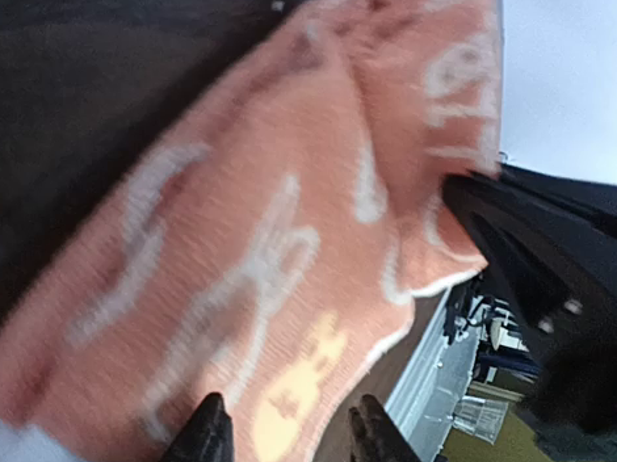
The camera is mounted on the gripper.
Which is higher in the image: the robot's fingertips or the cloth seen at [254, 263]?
the cloth seen at [254, 263]

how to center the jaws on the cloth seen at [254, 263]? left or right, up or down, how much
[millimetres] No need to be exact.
8 mm left and 32 mm up

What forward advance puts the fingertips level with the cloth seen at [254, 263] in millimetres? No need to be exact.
17 mm

